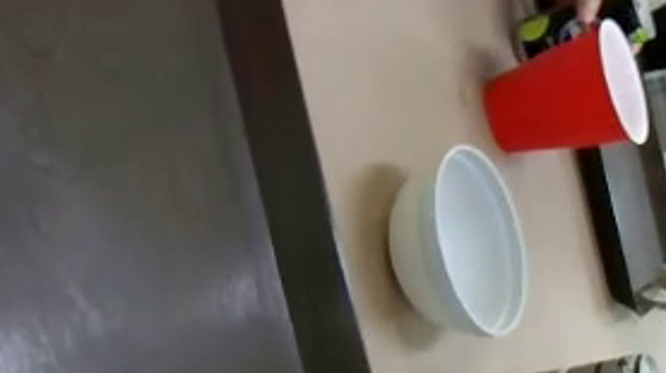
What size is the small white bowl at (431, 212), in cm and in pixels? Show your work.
Actual span ≈ 10.4 cm
Edges: (458, 147), (458, 328)
Span in pixels = 328 − 147 = 181 px
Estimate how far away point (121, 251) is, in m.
0.332
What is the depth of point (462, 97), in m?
0.613
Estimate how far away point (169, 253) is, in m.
0.356
